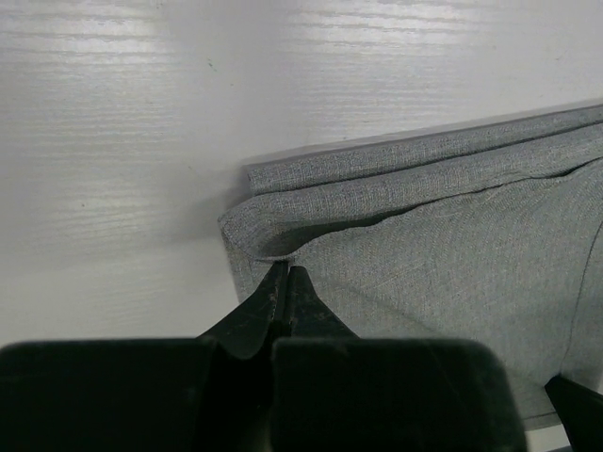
- distance from camera to point (439,70): 6.3 inches.
- point (579,157) z-depth: 7.2 inches.
- point (528,388) camera depth: 11.1 inches.
- point (188,54) depth: 5.4 inches.
- point (585,432) range from camera: 10.1 inches.
- point (122,186) distance to camera: 6.0 inches.
- viewer distance to point (356,107): 6.3 inches.
